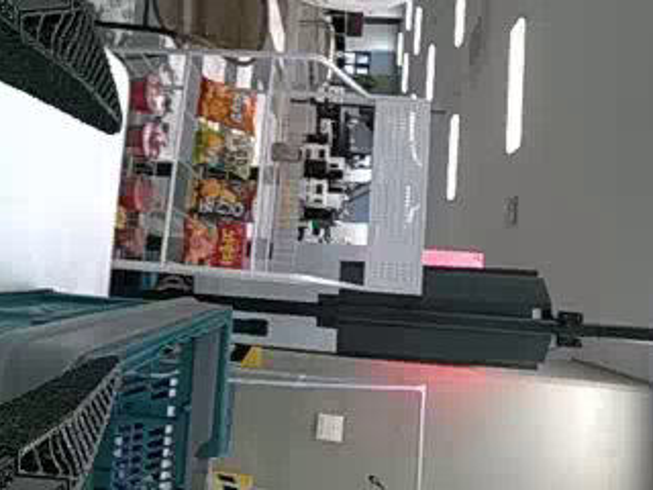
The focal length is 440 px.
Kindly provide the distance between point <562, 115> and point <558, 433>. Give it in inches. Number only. 92
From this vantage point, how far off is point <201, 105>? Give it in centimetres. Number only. 147
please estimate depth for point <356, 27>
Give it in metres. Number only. 8.15
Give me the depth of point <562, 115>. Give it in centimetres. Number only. 340
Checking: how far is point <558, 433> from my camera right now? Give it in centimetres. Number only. 215
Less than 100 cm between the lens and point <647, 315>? No
